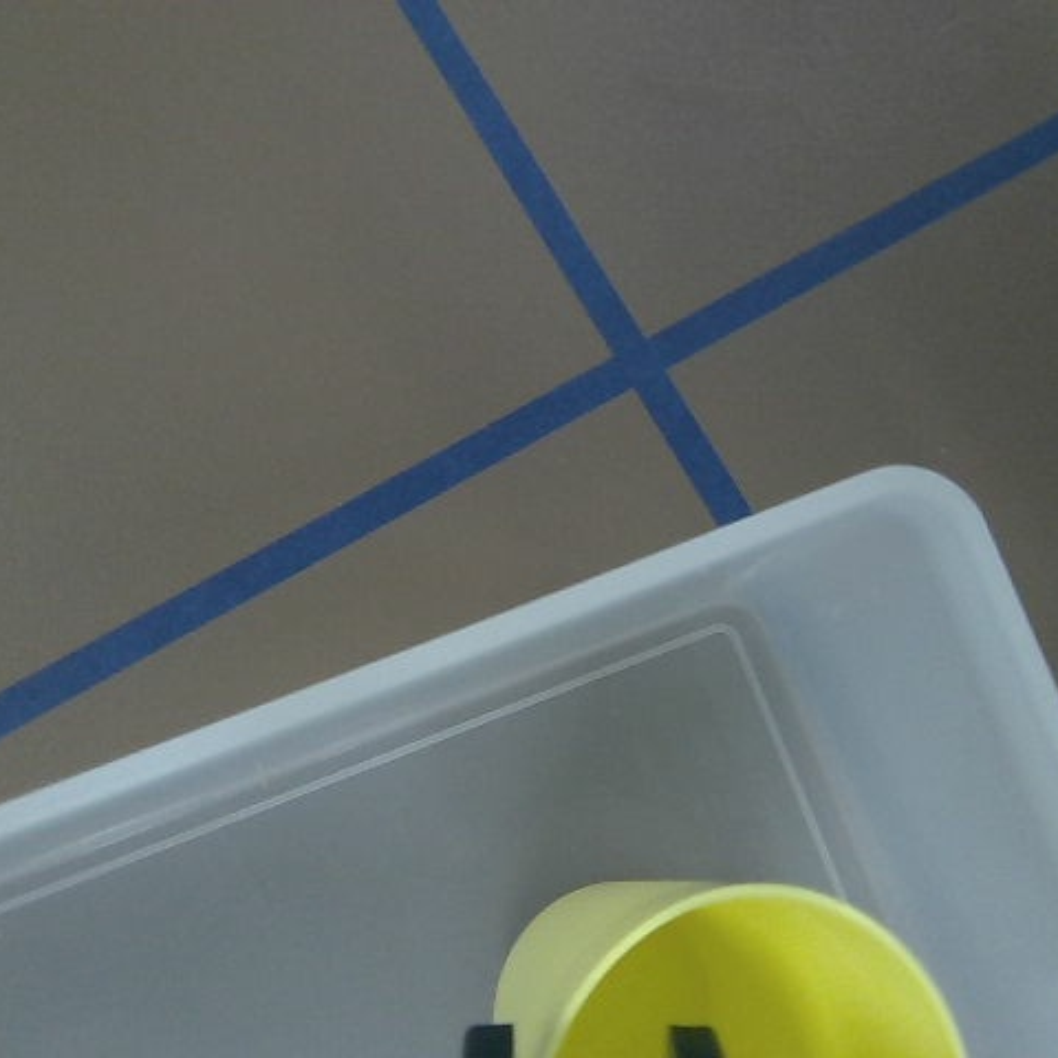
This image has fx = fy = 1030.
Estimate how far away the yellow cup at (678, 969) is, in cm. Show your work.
True span ≈ 9.1 cm
Endpoints: (503, 969), (924, 969)
Span in pixels = 924 - 503 = 421 px
Depth = focal length × true span / span in pixels = 1030 × 9.1 / 421 = 22.3 cm
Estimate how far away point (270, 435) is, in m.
0.264
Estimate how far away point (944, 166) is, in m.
0.288
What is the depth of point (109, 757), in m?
0.247
